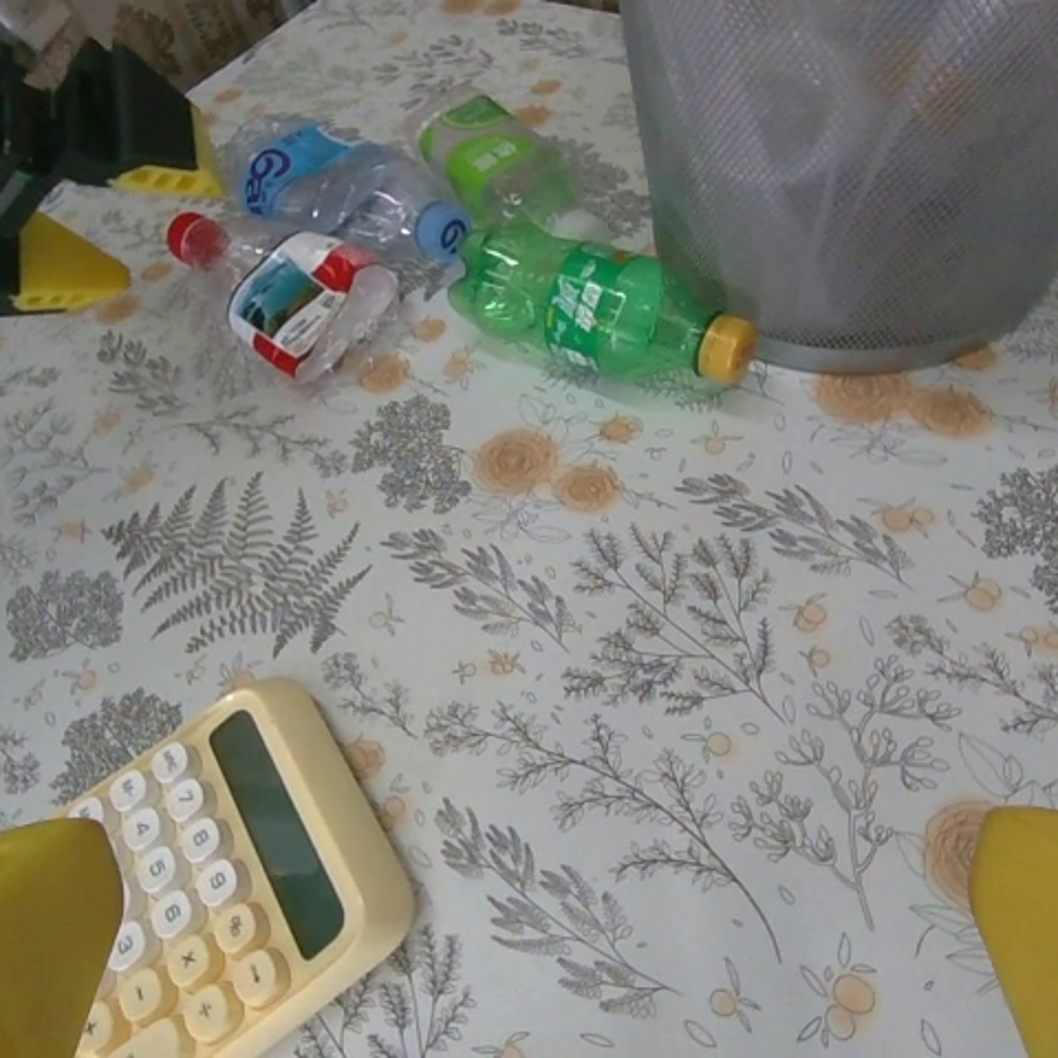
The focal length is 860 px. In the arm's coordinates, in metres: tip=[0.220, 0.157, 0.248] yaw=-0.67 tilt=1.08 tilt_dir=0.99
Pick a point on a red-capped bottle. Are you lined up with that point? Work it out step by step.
Red-capped bottle: pixel (305, 296)
Where the gripper would land, going straight down: (669, 1056)
Gap right in the picture ≈ -0.160 m
Gap up in the picture ≈ 0.363 m
Picture right, in the arm's axes = (cos(yaw), sin(yaw)) = (cos(-0.67), sin(-0.67)) = (0.784, -0.621)
Picture up, in the arm's axes = (-sin(yaw), cos(yaw)) = (0.621, 0.784)
Move = gap right * picture right + gap up * picture up = -0.160 * (0.784, -0.621) + 0.363 * (0.621, 0.784) = (0.100, 0.384) m
Target = tip + move = (0.220, 0.157) + (0.100, 0.384) = (0.320, 0.541) m
Distance to move = sqrt(0.100^2 + 0.384^2) = 0.397 m
Lined up (within 0.02 m)? 0.397 >= 0.02, so no
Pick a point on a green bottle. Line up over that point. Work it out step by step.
Green bottle: pixel (589, 303)
Where the gripper would land, going straight down: (669, 1056)
Gap right in the picture ≈ -0.002 m
Gap up in the picture ≈ 0.301 m
Picture right, in the arm's axes = (cos(yaw), sin(yaw)) = (cos(-0.67), sin(-0.67)) = (0.784, -0.621)
Picture up, in the arm's axes = (-sin(yaw), cos(yaw)) = (0.621, 0.784)
Move = gap right * picture right + gap up * picture up = -0.002 * (0.784, -0.621) + 0.301 * (0.621, 0.784) = (0.185, 0.237) m
Target = tip + move = (0.220, 0.157) + (0.185, 0.237) = (0.405, 0.394) m
Distance to move = sqrt(0.185^2 + 0.237^2) = 0.301 m
Lined up before the move (within 0.02 m)? 0.301 >= 0.02, so no
